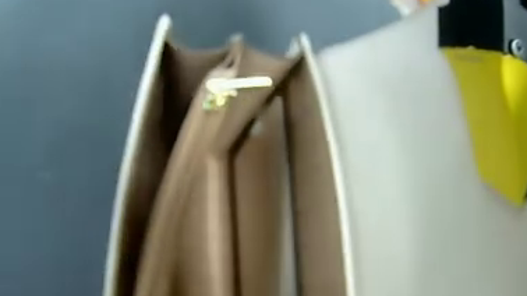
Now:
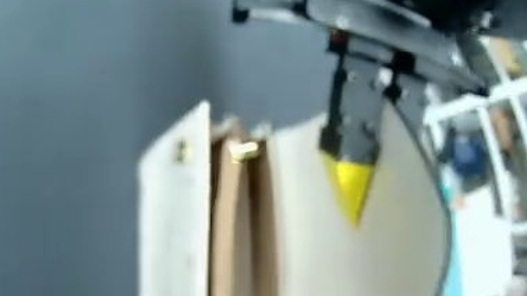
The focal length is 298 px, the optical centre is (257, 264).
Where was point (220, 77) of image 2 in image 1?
[272, 38]
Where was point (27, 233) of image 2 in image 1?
[16, 230]
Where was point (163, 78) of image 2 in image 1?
[199, 38]
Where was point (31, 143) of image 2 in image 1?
[29, 120]
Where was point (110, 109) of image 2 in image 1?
[129, 74]
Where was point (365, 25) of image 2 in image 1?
out of view
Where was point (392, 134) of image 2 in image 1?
out of view
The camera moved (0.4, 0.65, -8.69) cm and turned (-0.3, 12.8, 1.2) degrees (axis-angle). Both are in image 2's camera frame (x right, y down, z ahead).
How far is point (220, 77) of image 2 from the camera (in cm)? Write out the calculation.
Same point in image 1: (272, 38)
Lens distortion: too large to triangulate
Estimated depth ≈ 31.8 cm
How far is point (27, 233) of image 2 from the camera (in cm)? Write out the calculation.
Same point in image 1: (16, 230)
Lens distortion: too large to triangulate
Estimated depth ≈ 20.0 cm
